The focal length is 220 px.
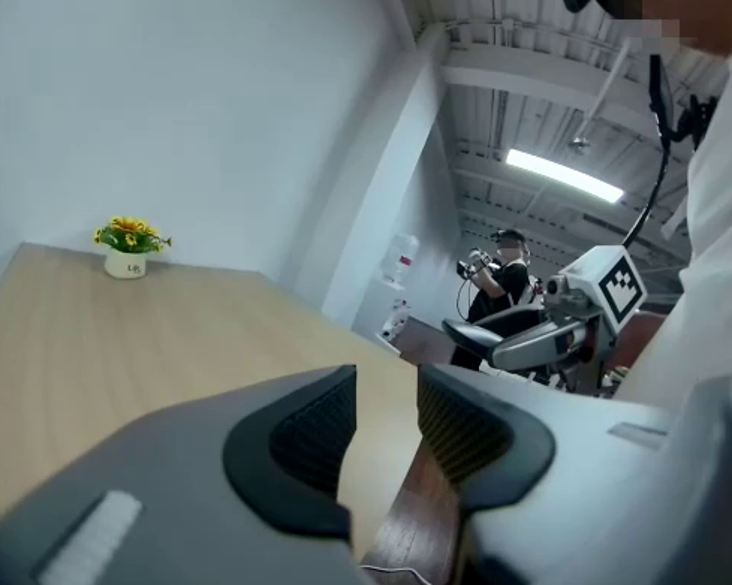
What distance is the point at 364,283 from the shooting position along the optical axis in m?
1.66

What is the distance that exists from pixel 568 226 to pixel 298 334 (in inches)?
165.76

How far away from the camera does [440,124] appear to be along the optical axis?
1.98 metres

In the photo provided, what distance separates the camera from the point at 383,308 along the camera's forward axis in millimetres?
2064

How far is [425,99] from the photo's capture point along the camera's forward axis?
1193 mm

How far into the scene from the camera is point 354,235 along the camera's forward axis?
1.31 metres

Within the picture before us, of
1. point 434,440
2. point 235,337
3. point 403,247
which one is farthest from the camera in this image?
point 403,247

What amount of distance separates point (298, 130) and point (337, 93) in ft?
1.12

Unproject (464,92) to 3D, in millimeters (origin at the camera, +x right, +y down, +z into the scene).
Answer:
(954, -1975, 1583)

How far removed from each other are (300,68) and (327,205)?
30.26 inches

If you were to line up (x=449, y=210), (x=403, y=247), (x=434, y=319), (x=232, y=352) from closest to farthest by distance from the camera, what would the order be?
1. (x=232, y=352)
2. (x=403, y=247)
3. (x=449, y=210)
4. (x=434, y=319)

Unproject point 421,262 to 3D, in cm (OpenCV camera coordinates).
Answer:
(82.1, -43.8, 325.9)

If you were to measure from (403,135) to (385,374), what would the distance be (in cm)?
137.6

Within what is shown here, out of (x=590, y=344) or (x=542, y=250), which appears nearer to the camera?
(x=590, y=344)

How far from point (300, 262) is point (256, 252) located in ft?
1.08

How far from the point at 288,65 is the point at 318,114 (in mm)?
293

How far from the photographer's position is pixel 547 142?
1634 millimetres

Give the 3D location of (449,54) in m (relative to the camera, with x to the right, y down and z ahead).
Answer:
(0.581, -1.729, 1.041)

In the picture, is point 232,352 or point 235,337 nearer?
point 232,352

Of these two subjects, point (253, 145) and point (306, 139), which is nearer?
point (253, 145)

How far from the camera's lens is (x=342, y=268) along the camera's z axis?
1.36 m

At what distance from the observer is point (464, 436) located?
71mm

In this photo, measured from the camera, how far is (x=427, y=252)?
130.30 inches
